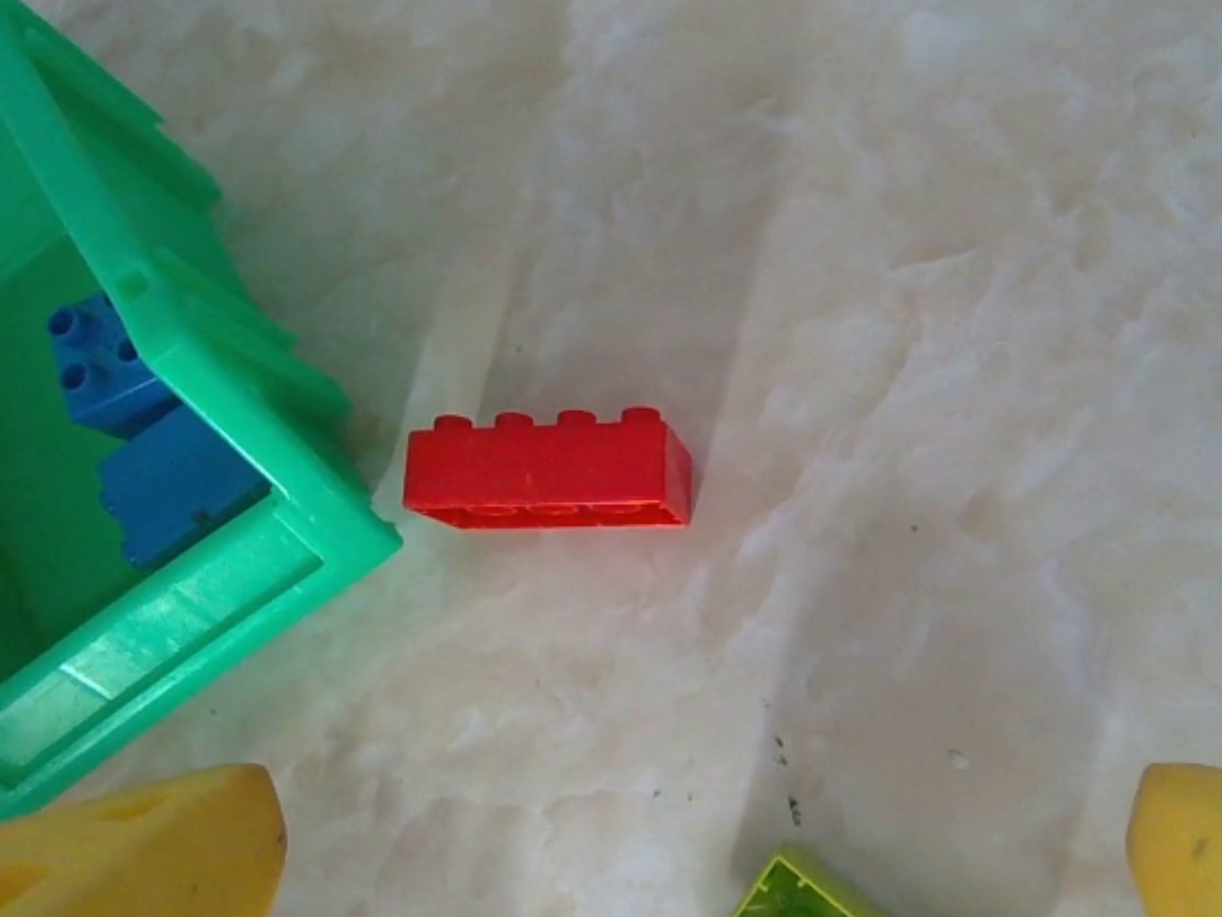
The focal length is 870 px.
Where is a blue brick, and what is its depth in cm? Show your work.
Pixel: (115, 395)
Edge pixels: (57, 312), (140, 431)
Size in pixels = √((140 − 57)² + (431 − 312)²) = 145 px
Actual size ≈ 3.6 cm
Depth = focal length × actual size ÷ size in pixels = 870 × 3.6 ÷ 145 = 21.6 cm
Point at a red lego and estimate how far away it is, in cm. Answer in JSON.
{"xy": [582, 472], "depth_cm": 19.8}
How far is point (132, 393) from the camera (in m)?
0.21
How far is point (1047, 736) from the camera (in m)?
0.20
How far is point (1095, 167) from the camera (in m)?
0.23
